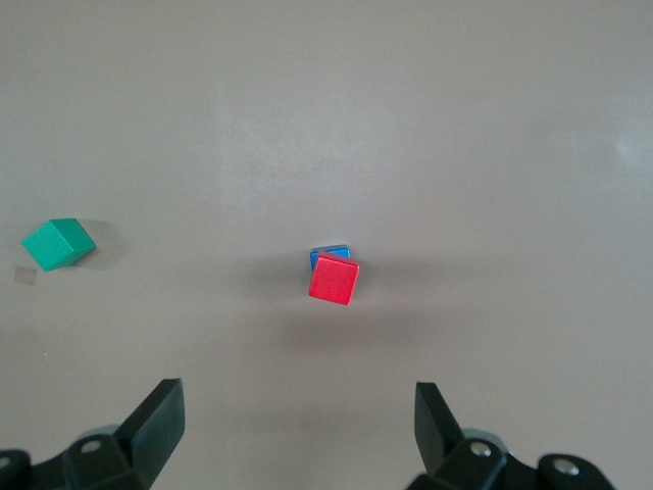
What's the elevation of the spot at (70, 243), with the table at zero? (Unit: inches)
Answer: 1.9 inches.
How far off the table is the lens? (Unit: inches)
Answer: 21.4 inches.
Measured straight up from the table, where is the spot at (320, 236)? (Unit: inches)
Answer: 0.0 inches.
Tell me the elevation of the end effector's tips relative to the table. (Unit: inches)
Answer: 15.3 inches.
